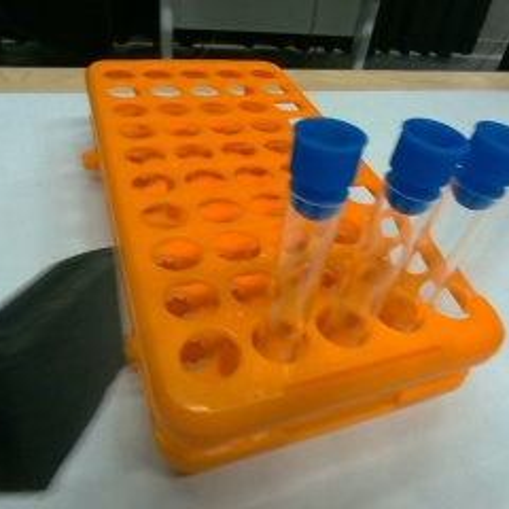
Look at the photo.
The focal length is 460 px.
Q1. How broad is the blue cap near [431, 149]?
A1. 14 millimeters.

